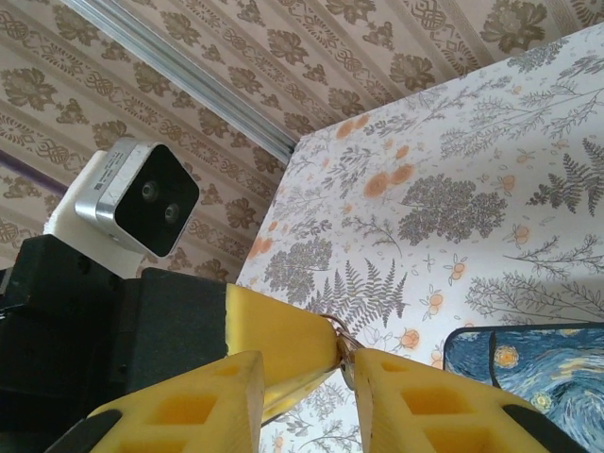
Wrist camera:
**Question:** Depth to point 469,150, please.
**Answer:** 405 millimetres

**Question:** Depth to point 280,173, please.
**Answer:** 839 millimetres

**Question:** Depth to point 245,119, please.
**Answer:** 767 millimetres

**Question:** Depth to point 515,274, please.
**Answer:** 303 millimetres

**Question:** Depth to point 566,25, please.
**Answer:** 392 millimetres

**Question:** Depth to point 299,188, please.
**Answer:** 664 millimetres

